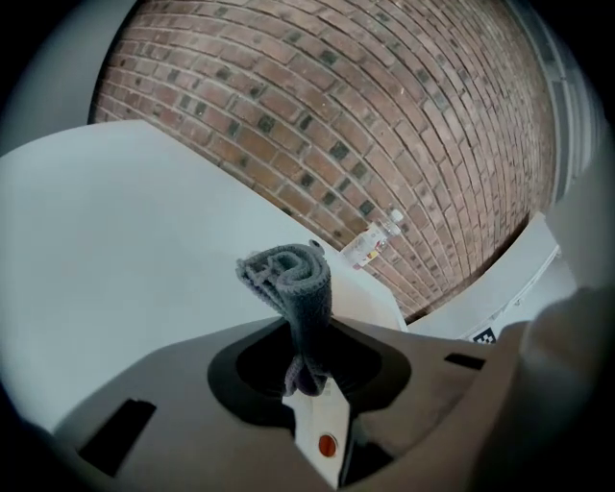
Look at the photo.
<question>Can you tell how far the point at 297,209 is from the camera? Tell me briefly.</question>
<answer>43.7 cm from the camera.</answer>
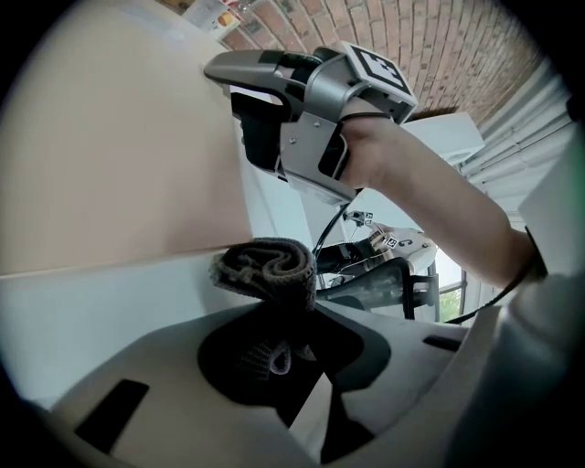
<question>Can you tell how far the point at 416,281 is from the camera? Tell me briefly.</question>
<answer>45.4 cm from the camera.</answer>
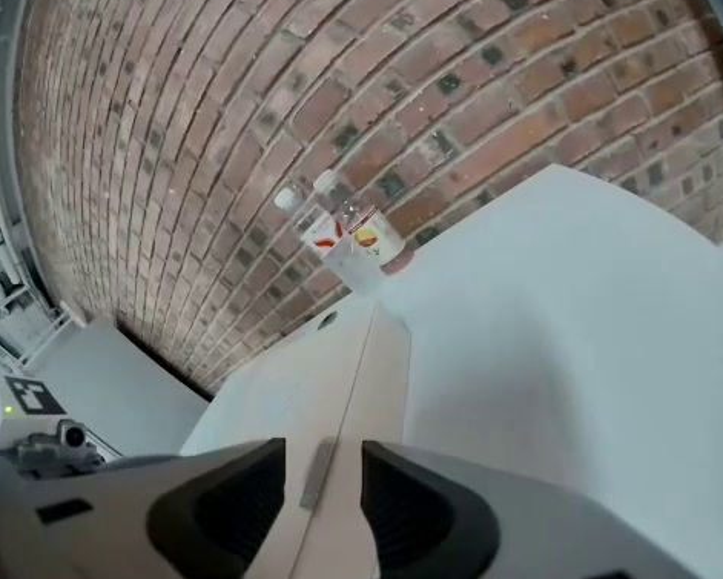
<question>Can you tell how far the point at 226,145 is from the camera? Tell me briefly.</question>
<answer>38.5 cm from the camera.</answer>
